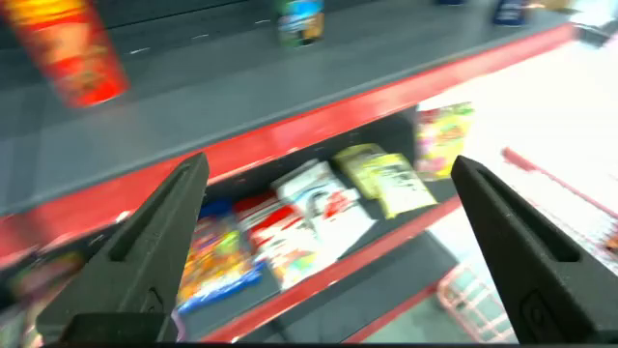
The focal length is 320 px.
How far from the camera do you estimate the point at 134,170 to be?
1.026ft

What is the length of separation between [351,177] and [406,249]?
40.1 cm

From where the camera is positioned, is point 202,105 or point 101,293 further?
point 202,105

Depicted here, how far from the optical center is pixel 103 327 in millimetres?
63

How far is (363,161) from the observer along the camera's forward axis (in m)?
0.840

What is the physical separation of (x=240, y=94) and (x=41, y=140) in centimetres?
23.8

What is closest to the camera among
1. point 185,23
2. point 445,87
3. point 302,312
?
point 445,87

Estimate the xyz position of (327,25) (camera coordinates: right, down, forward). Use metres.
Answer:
(0.036, -0.283, 0.572)

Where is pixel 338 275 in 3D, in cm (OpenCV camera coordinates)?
(6.5, 20.3, 68.2)

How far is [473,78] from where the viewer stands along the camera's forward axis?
18.53 inches

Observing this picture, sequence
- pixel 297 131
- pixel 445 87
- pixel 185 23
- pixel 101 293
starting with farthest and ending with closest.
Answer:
pixel 185 23
pixel 445 87
pixel 297 131
pixel 101 293

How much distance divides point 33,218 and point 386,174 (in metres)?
0.685

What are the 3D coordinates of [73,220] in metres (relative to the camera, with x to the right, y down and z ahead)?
(-0.226, 0.038, 0.304)

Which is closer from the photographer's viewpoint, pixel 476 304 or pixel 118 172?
pixel 118 172

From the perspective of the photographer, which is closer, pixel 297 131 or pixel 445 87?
pixel 297 131

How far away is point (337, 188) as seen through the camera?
2.463ft

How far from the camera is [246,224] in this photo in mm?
707

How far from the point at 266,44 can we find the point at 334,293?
754mm

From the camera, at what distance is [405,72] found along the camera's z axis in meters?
0.415

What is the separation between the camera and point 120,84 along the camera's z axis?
1.395 feet

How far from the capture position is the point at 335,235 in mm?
689

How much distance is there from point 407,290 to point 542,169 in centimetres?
55.2

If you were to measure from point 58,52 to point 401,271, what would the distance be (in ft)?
3.232
